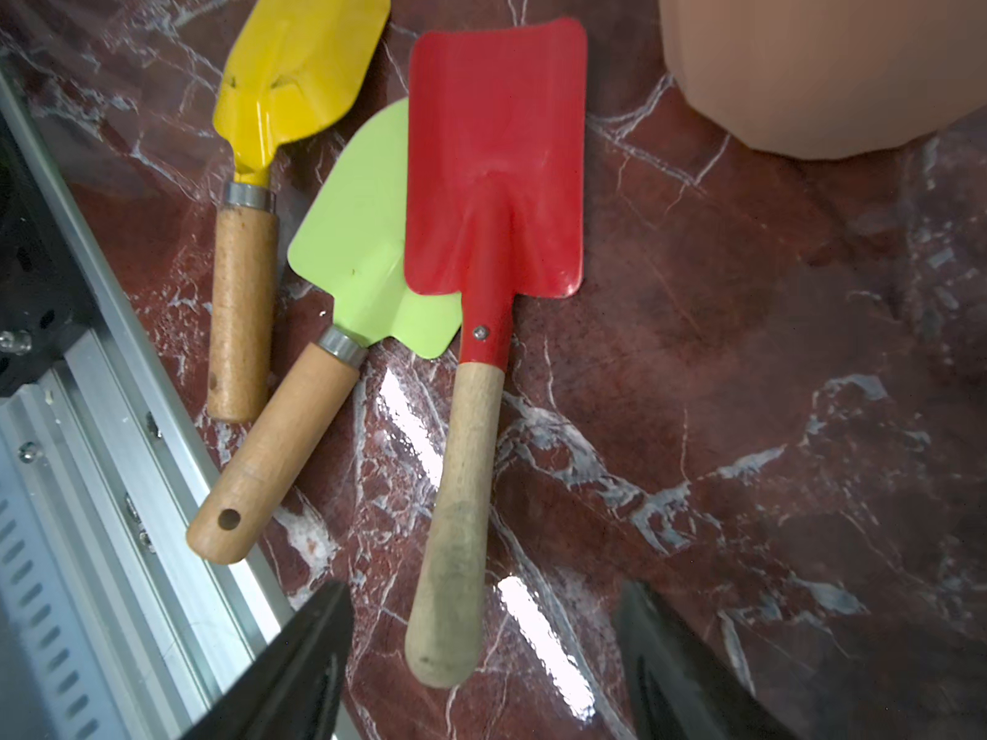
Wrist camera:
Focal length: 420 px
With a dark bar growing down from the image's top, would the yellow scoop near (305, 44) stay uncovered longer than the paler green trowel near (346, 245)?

No.

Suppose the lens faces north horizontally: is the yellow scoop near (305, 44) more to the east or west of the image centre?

West.

